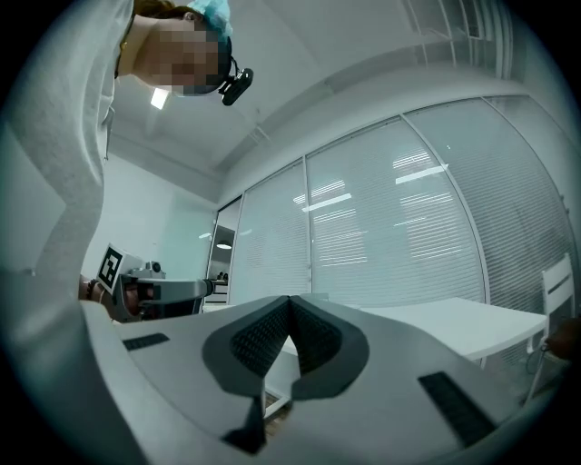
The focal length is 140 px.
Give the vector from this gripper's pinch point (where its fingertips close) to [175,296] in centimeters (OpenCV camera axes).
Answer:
(-14.0, 4.0, 3.4)

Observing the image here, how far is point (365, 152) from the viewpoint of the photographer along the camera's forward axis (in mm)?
1010

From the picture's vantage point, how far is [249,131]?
2.12 meters

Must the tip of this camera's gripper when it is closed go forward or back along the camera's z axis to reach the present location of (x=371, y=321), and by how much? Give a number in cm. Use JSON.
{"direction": "back", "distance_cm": 4.6}

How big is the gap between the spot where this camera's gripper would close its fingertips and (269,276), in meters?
1.18

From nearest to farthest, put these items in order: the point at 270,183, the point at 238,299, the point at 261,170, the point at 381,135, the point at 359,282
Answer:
the point at 359,282 < the point at 381,135 < the point at 238,299 < the point at 270,183 < the point at 261,170

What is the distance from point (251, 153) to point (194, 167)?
4.175ft

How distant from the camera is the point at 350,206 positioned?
95.7 cm

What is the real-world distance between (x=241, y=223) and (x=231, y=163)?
196.1 cm

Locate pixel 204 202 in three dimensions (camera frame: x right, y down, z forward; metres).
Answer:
(-1.628, -0.476, 2.470)

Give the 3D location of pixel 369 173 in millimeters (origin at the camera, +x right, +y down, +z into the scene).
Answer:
(653, -422, 935)

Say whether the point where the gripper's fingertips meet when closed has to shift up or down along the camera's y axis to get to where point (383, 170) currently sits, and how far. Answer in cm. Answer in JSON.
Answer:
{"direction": "up", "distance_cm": 48.2}

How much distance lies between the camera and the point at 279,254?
1222 millimetres

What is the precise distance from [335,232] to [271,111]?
2.13m

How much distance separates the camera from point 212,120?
1928 mm

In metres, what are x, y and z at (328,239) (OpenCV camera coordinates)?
(0.309, 0.092, 0.988)

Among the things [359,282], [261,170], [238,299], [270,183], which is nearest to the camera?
[359,282]

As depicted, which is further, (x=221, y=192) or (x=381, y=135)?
(x=221, y=192)

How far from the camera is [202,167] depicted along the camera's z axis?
8.532ft

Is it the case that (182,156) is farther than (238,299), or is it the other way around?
(182,156)

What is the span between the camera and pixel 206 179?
265.6cm

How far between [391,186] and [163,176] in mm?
3401

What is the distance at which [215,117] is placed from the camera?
1.89 metres

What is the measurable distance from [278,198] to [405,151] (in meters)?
1.27

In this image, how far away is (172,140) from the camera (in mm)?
2117

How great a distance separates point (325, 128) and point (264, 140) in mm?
1297

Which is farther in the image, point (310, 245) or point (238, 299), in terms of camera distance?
point (238, 299)
